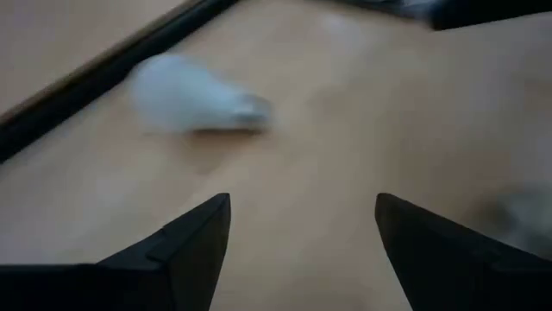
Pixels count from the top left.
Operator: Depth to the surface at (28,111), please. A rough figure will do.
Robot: approximately 11 in
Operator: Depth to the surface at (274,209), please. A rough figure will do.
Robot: approximately 7 in
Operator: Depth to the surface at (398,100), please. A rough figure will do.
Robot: approximately 9 in
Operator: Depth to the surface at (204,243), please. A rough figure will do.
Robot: approximately 3 in
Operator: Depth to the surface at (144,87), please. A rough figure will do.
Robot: approximately 8 in
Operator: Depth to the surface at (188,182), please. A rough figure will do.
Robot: approximately 8 in
